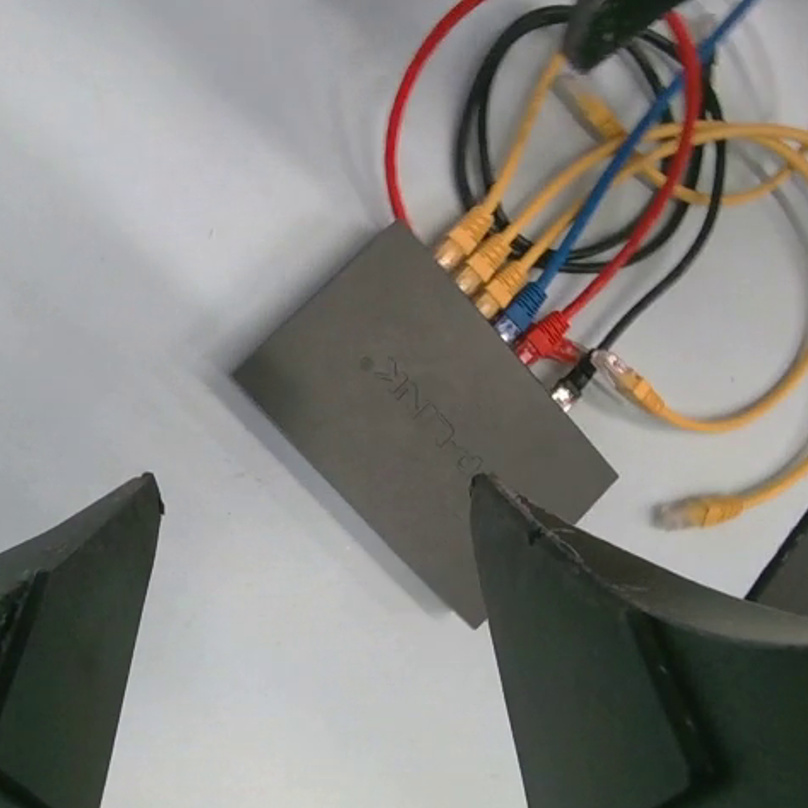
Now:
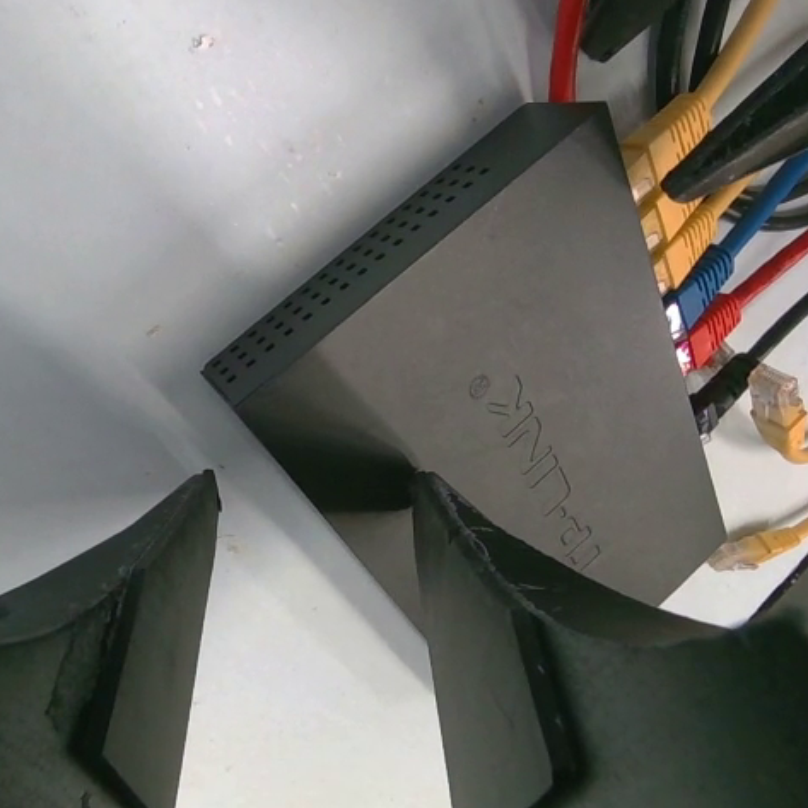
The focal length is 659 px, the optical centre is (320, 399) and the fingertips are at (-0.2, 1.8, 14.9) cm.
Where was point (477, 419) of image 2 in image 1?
[370, 382]
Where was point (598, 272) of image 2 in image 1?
[427, 300]
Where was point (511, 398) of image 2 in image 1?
[390, 370]
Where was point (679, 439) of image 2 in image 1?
[534, 399]
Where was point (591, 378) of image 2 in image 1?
[443, 358]
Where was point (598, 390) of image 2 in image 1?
[451, 365]
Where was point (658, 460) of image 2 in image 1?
[520, 412]
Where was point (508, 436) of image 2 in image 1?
[395, 392]
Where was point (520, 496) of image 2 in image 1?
[416, 432]
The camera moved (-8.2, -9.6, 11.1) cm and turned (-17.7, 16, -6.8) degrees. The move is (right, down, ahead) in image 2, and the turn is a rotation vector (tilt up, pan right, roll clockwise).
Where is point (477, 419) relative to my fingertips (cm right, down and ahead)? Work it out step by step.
Match in image 1: (370, 382)
Lens distortion: small
Without the rotation = (370, 382) rotated by (17.7, -16, 6.8) degrees = (195, 162)
Disparity in x = 195 - 477 = -282 px
Pixels from centre = 195 - 320 = -125 px
Depth = (focal length · move right - pixels from centre · move ahead) / disparity = (659 · (-8.2) - (-125) · 11.1) / (-282) = (-5403.8 - (-1387.5)) / (-282) = -4016.3 / (-282) = 14.2 cm
Right of the camera = (x - centre x) · depth / focal length = (477 - 320) · 14.2 / 659 = 3.4 cm
Down from the camera = (y - centre y) · depth / focal length = (419 - 399) · 14.2 / 659 = 0.4 cm
From the fingertips = (right, down, depth) - fingertips = (3.4, 0.4, 14.2) - (-0.2, 1.8, 14.9) = (3.6, -1.4, -0.7) cm
Between the fingers? maybe
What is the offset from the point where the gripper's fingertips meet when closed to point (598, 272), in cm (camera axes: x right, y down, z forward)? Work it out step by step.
Match in image 1: (427, 300)
Lens distortion: small
Without the rotation = (427, 300) rotated by (17.7, -16, 6.8) degrees = (267, 79)
Disparity in x = 267 - 598 = -331 px
Pixels from centre = 267 - 320 = -53 px
Depth = (focal length · move right - pixels from centre · move ahead) / disparity = (659 · (-8.2) - (-53) · 11.1) / (-331) = (-5403.8 - (-588.3)) / (-331) = -4815.5 / (-331) = 14.5 cm
Right of the camera = (x - centre x) · depth / focal length = (598 - 320) · 14.5 / 659 = 6.1 cm
Down from the camera = (y - centre y) · depth / focal length = (272 - 399) · 14.5 / 659 = -2.8 cm
From the fingertips = (right, down, depth) - fingertips = (6.1, -2.8, 14.5) - (-0.2, 1.8, 14.9) = (6.3, -4.6, -0.4) cm
Between the fingers? no
